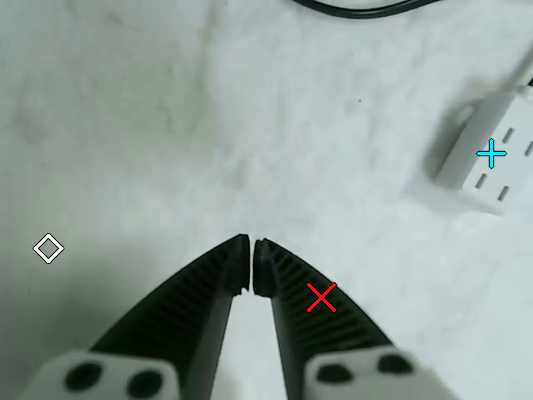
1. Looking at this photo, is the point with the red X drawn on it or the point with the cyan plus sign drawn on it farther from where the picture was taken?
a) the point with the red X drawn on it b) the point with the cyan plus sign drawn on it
b)
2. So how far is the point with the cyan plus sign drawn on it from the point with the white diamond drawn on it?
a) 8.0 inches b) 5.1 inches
a)
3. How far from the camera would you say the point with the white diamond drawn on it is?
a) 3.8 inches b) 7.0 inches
b)
